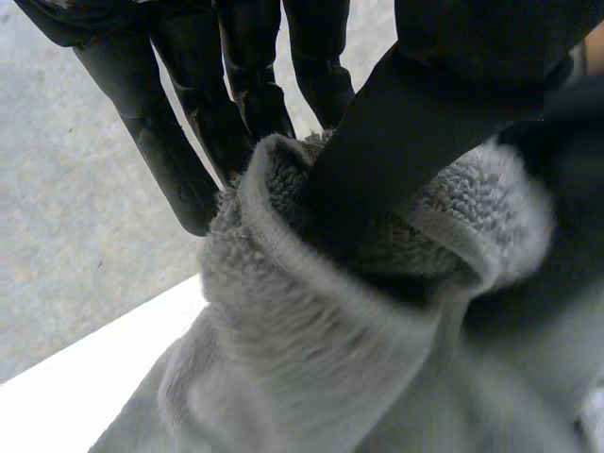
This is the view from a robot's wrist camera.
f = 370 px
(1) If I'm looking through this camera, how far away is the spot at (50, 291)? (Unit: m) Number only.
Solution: 0.613
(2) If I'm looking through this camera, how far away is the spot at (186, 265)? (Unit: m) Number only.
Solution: 0.703
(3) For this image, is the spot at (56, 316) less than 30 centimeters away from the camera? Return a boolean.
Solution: False
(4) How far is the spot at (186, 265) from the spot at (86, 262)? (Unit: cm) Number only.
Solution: 16.7
